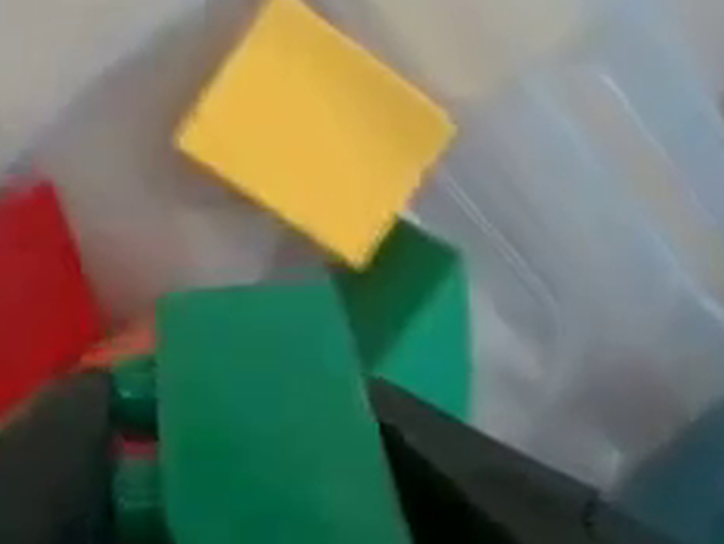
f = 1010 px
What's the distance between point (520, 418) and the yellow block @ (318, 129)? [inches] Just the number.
3.7
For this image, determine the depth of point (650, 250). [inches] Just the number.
9.0
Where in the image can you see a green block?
(287, 467)
